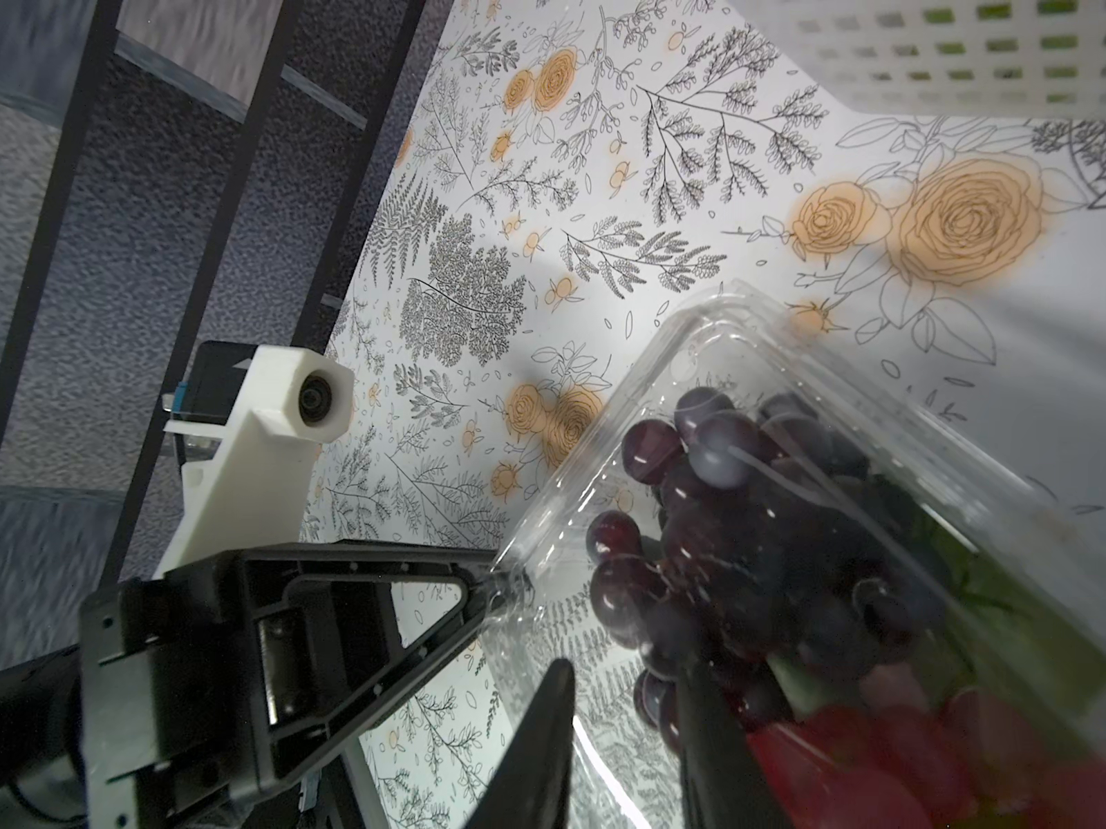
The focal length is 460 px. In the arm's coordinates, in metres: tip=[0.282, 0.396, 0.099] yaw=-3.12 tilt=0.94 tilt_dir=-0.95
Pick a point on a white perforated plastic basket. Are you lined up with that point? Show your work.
White perforated plastic basket: pixel (1090, 59)
Spot straight below the gripper: (621, 682)
Gap right in the picture ≈ 0.098 m
Gap up in the picture ≈ 0.126 m
Picture right, in the arm's axes = (cos(yaw), sin(yaw)) = (cos(-3.12), sin(-3.12)) = (-1.000, -0.022)
Picture up, in the arm's axes = (-sin(yaw), cos(yaw)) = (0.022, -1.000)
Move = gap right × picture right + gap up × picture up = 0.098 × (-1.000, -0.022) + 0.126 × (0.022, -1.000) = (-0.095, -0.128) m
Goal = tip + move = (0.282, 0.396) + (-0.095, -0.128) = (0.187, 0.268) m
Length of the move = √((-0.095)² + (-0.128)²) = 0.159 m
Lined up (within 0.02 m)? 0.159 ≥ 0.02, so no
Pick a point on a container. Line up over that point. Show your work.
Container: pixel (1076, 626)
Spot straight below the gripper: (621, 682)
Gap right in the picture ≈ 0.078 m
Gap up in the picture ≈ 0.008 m
Picture right, in the arm's axes = (cos(yaw), sin(yaw)) = (cos(-3.12), sin(-3.12)) = (-1.000, -0.022)
Picture up, in the arm's axes = (-sin(yaw), cos(yaw)) = (0.022, -1.000)
Move = gap right × picture right + gap up × picture up = 0.078 × (-1.000, -0.022) + 0.008 × (0.022, -1.000) = (-0.078, -0.010) m
Goal = tip + move = (0.282, 0.396) + (-0.078, -0.010) = (0.204, 0.386) m
Length of the move = √((-0.078)² + (-0.010)²) = 0.079 m
Lined up before moving (within 0.02 m)? 0.079 ≥ 0.02, so no
